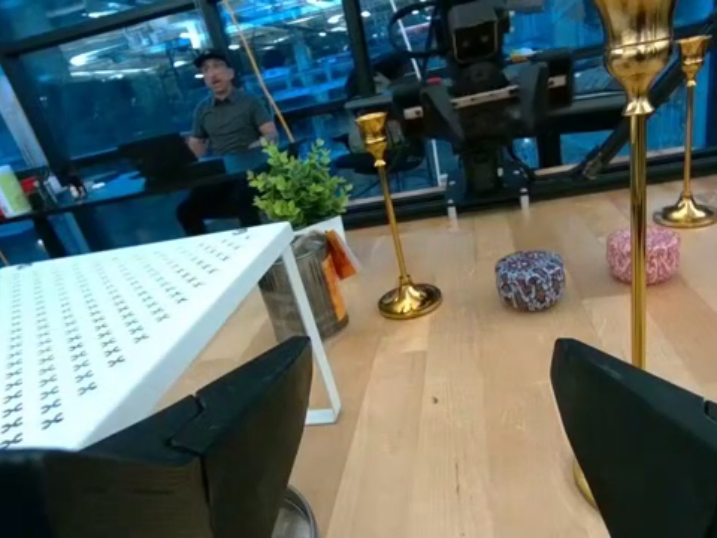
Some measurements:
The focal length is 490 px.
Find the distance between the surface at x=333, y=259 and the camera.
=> 494 mm
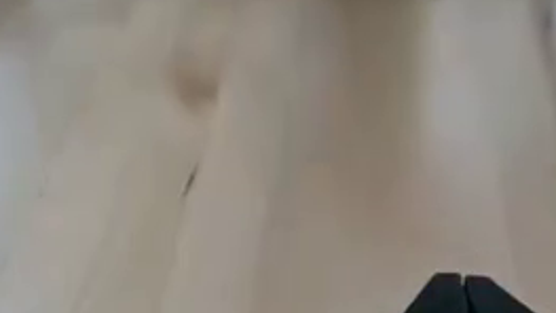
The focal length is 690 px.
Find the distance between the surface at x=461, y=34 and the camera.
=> 526 mm
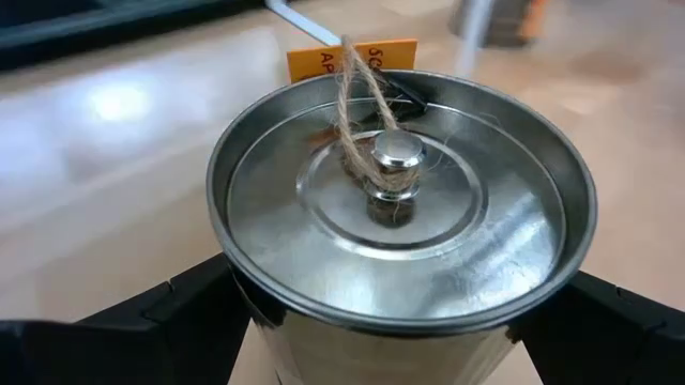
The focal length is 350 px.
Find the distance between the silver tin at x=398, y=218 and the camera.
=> 88 mm
